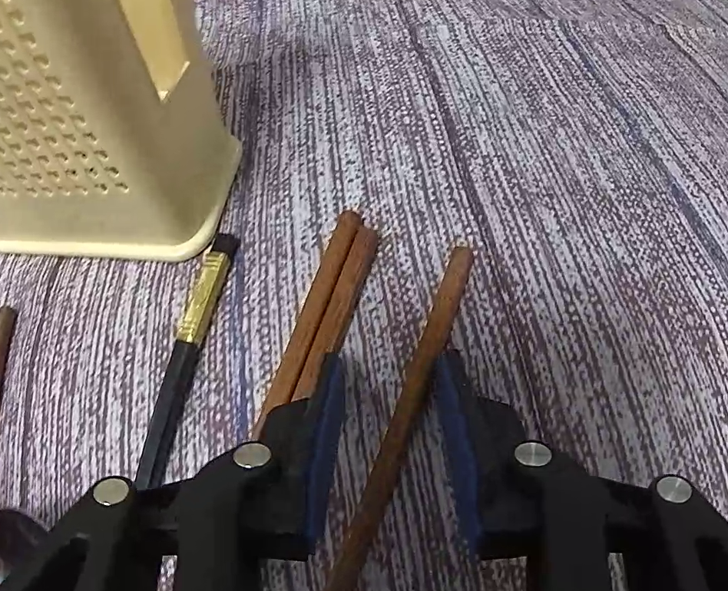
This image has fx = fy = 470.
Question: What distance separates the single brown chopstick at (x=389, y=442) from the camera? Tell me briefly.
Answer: Depth: 11.9 cm.

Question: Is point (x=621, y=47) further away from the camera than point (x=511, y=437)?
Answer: yep

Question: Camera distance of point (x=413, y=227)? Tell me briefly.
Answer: Roughly 15.5 cm.

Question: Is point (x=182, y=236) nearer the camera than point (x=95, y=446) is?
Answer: nope

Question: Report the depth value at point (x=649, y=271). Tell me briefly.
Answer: Approximately 13.7 cm.

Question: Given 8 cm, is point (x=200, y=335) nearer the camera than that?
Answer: nope

